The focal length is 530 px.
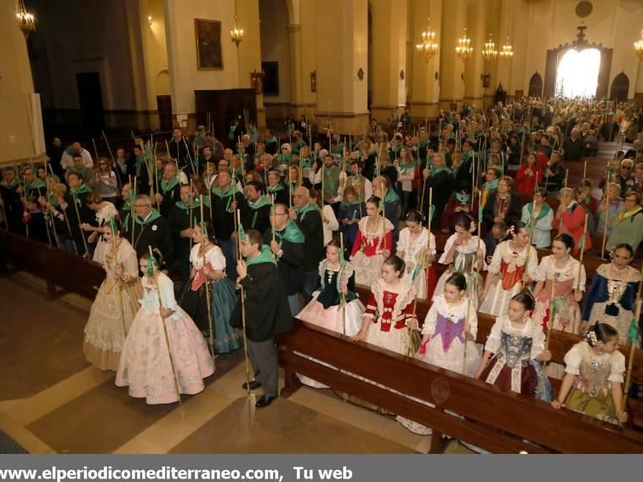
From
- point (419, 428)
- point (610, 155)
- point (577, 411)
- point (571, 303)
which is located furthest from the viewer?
point (610, 155)

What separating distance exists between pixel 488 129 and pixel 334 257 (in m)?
13.3

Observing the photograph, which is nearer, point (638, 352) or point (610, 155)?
point (638, 352)

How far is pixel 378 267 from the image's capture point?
687 centimetres

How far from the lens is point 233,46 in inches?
713

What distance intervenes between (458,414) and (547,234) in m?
4.00

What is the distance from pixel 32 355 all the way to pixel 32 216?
329 centimetres

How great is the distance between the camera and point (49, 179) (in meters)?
8.91

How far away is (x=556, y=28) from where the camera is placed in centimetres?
3805

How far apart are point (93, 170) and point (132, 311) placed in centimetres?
574

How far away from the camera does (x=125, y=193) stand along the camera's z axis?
7969 millimetres

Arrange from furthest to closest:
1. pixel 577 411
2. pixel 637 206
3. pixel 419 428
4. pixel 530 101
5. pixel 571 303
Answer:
1. pixel 530 101
2. pixel 637 206
3. pixel 571 303
4. pixel 419 428
5. pixel 577 411

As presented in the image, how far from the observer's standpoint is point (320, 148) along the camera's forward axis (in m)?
12.7

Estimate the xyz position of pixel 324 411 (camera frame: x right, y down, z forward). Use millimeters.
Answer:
(30, 1722, 5344)

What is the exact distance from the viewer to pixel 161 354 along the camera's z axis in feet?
17.3

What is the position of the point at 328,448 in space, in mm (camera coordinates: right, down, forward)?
(66, 1885, 4793)

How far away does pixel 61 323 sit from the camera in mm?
7418

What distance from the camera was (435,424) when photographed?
4.49 meters

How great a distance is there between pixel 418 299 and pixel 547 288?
139cm

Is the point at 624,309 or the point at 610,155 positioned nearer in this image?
the point at 624,309

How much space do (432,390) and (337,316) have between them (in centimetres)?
160

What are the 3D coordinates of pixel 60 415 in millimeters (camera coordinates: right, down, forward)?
(-2662, 1781, 5408)

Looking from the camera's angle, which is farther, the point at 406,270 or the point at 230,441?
the point at 406,270
